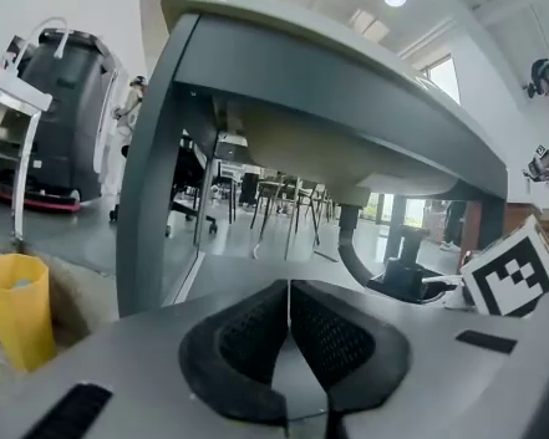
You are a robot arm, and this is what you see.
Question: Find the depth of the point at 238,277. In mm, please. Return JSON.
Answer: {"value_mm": 410}

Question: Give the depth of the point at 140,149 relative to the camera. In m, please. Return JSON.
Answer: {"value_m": 0.114}

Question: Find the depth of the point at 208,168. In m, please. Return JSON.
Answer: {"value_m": 0.454}

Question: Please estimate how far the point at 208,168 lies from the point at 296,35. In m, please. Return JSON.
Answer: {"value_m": 0.384}

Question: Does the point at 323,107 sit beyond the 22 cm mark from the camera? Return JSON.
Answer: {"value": false}

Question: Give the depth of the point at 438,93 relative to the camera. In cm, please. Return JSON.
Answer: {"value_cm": 16.4}

